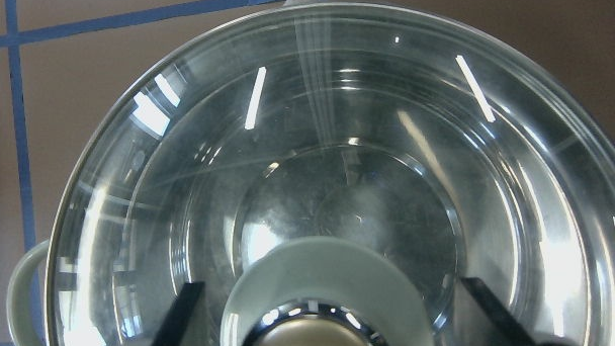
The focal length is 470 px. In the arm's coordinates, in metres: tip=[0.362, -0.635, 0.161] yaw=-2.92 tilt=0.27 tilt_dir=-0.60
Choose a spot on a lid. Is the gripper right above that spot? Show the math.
Lid: pixel (339, 126)
Spot straight below the gripper: (329, 295)
Offset right in the picture ≈ -0.003 m
Offset up in the picture ≈ 0.066 m
Picture right, in the arm's axes = (cos(yaw), sin(yaw)) = (cos(-2.92), sin(-2.92)) = (-0.976, -0.220)
Picture up, in the arm's axes = (-sin(yaw), cos(yaw)) = (0.220, -0.976)
Move = offset right × picture right + offset up × picture up = -0.003 × (-0.976, -0.220) + 0.066 × (0.220, -0.976) = (0.017, -0.064) m
Goal = tip + move = (0.362, -0.635) + (0.017, -0.064) = (0.379, -0.699) m
Distance to move = √(0.017² + (-0.064)²) = 0.066 m
Lined up (within 0.02 m)? 0.066 ≥ 0.02, so no
